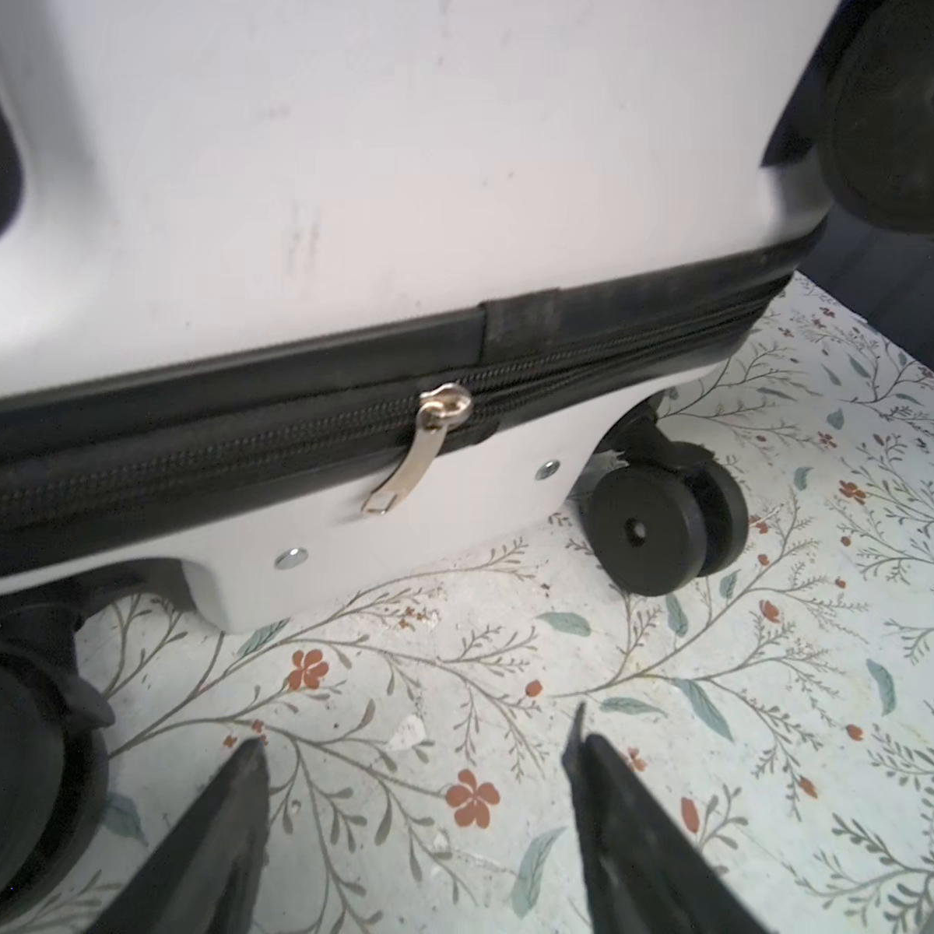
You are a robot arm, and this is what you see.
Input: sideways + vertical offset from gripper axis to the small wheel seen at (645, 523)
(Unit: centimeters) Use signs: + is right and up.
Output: (+10.3, -3.8)
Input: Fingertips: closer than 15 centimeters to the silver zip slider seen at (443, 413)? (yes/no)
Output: yes
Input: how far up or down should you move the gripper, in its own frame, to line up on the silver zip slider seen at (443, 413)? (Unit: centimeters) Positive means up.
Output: +4.2
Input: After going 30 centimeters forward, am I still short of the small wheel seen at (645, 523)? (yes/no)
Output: no
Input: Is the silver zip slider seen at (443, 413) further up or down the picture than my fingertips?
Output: up
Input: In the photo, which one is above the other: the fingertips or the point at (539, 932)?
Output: the fingertips
